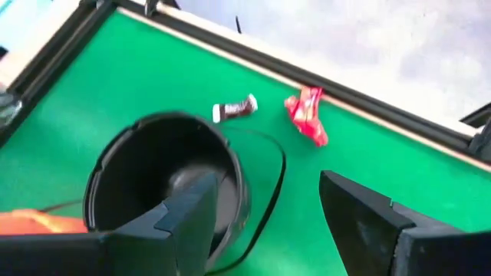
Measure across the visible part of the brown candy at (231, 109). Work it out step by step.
Actual size ≈ 7.7 cm
Edges: (212, 115), (256, 102)
Size in the image = √((256 − 212)² + (115 − 102)²) = 46 px
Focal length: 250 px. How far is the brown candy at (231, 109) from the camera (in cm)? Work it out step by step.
Distance = focal length × actual size ÷ size in the image = 250 × 7.7 ÷ 46 = 41.8 cm
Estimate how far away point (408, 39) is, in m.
1.338
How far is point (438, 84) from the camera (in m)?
1.228
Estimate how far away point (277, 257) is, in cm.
33.6
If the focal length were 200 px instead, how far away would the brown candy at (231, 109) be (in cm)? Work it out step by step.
Distance = focal length × actual size ÷ size in the image = 200 × 7.7 ÷ 46 = 33.5 cm
